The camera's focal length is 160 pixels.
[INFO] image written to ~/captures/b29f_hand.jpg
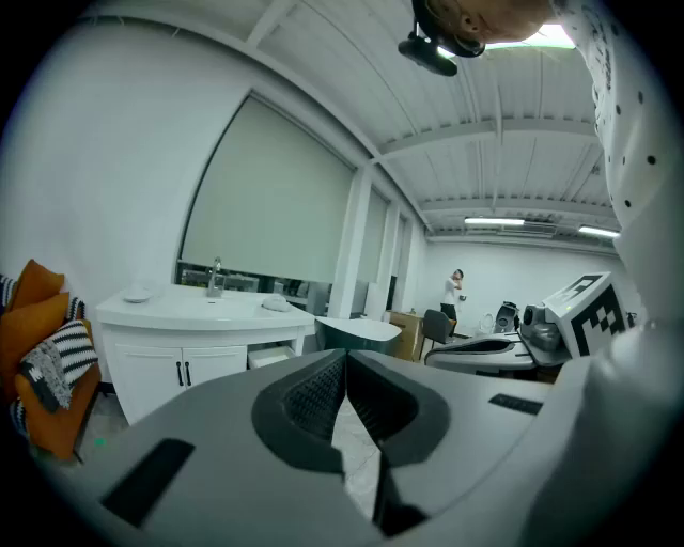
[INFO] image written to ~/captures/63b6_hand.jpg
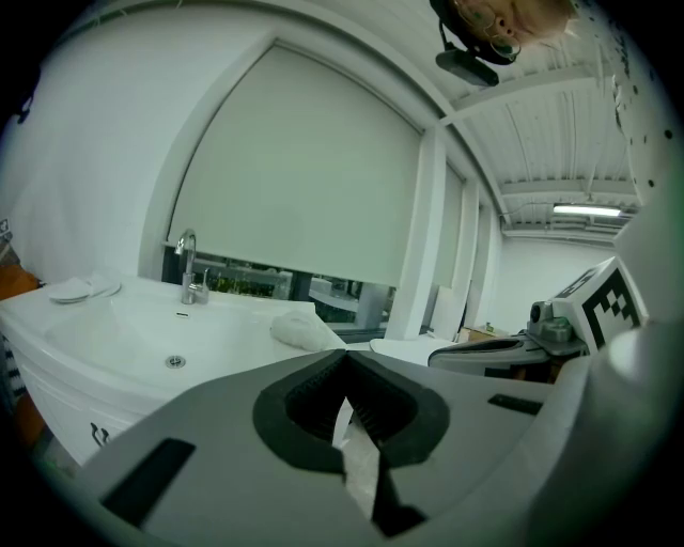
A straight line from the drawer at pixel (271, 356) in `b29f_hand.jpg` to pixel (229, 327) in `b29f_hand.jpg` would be 0.3 m long.
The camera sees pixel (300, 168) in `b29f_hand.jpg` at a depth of 1.4 m.
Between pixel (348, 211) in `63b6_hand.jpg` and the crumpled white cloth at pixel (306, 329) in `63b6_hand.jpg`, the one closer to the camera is the crumpled white cloth at pixel (306, 329) in `63b6_hand.jpg`.
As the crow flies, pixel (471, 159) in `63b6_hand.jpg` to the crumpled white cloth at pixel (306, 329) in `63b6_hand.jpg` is 2.6 m.
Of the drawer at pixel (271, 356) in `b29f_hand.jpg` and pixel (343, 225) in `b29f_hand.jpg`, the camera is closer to the drawer at pixel (271, 356) in `b29f_hand.jpg`.
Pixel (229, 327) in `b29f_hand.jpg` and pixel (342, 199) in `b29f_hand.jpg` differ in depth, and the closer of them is pixel (229, 327) in `b29f_hand.jpg`.
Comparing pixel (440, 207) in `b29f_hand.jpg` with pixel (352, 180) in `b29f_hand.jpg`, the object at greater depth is pixel (440, 207) in `b29f_hand.jpg`.
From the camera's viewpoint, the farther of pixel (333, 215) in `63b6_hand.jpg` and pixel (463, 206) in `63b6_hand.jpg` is pixel (463, 206) in `63b6_hand.jpg`.
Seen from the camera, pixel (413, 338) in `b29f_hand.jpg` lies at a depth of 2.1 m.
